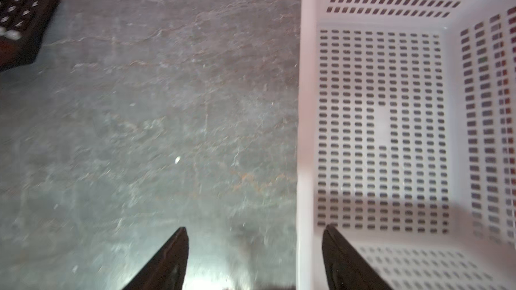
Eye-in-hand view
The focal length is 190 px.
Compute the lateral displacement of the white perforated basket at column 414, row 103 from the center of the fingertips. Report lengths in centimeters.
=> 22.3 centimeters right
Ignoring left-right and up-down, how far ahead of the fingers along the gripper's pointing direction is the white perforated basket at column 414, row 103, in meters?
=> 0.184 meters
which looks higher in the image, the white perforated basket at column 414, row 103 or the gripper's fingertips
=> the white perforated basket at column 414, row 103
